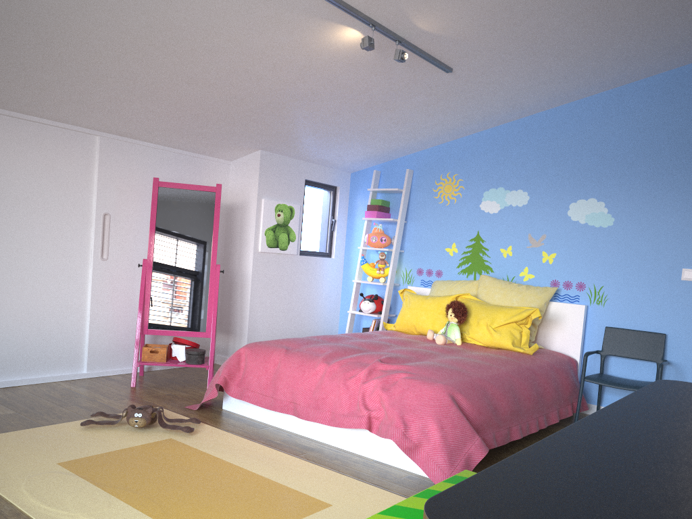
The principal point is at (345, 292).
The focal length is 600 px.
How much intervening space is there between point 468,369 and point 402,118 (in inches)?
84.4

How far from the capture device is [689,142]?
4062 mm

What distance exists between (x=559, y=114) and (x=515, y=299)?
147cm

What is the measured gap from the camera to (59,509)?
2212mm

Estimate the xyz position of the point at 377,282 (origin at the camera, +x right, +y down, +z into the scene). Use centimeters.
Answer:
(28, -8, 529)

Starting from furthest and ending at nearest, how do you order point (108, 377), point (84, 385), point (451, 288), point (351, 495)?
point (451, 288)
point (108, 377)
point (84, 385)
point (351, 495)

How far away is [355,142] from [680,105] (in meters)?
2.38

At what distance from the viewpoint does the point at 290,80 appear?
3.70m

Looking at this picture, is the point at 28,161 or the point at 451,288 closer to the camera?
the point at 28,161

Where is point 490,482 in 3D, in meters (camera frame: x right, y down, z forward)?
(0.18, 0.24, 0.74)

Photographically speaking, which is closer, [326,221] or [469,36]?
[469,36]

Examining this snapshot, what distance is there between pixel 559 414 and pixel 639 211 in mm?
1575

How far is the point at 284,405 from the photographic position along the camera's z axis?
335 centimetres

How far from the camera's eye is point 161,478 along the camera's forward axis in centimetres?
257

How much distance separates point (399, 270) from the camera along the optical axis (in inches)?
217

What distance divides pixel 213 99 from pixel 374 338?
1.94 meters

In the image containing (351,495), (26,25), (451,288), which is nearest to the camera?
(351,495)

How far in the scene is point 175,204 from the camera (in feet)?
14.4

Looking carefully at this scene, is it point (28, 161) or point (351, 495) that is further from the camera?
point (28, 161)

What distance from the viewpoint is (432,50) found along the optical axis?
3500 millimetres

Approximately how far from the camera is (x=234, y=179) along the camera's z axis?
5.12 meters

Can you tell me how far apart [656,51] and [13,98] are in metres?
3.99

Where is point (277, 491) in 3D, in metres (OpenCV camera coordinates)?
(-0.29, 0.84, 2.54)
